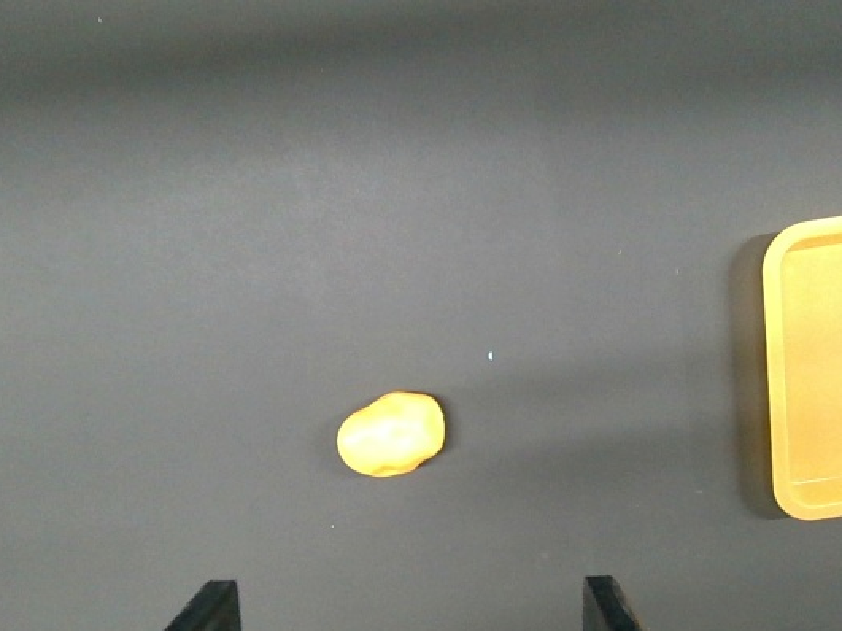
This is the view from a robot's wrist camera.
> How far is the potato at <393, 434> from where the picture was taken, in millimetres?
520mm.
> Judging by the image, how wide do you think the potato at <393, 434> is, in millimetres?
96mm.
